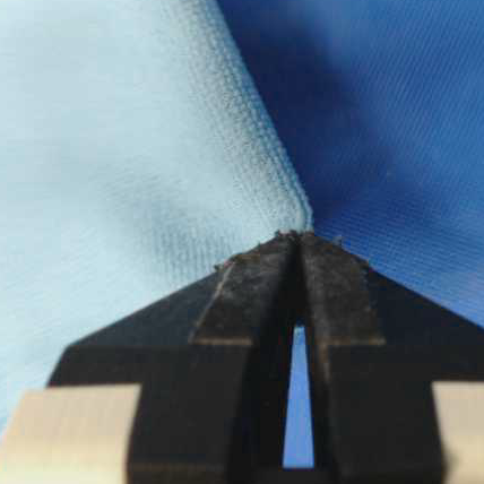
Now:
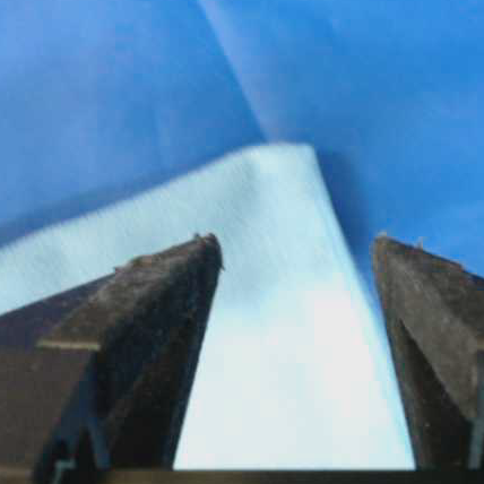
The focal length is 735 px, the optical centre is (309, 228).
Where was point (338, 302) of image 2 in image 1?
out of view
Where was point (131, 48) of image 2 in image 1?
out of view
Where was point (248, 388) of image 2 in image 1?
out of view
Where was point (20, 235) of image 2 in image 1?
out of view
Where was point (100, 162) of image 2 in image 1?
out of view
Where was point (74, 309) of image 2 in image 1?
on the gripper
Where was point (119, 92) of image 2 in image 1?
out of view
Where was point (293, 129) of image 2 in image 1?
out of view
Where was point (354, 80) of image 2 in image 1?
out of view
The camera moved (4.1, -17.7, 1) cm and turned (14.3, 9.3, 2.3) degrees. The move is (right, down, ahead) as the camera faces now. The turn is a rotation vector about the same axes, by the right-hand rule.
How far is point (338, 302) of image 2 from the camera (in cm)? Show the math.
In image 1: out of view, so can't triangulate
Depth by eye ≈ 23.4 cm
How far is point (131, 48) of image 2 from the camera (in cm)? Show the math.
In image 1: out of view, so can't triangulate
Depth by eye ≈ 24.4 cm
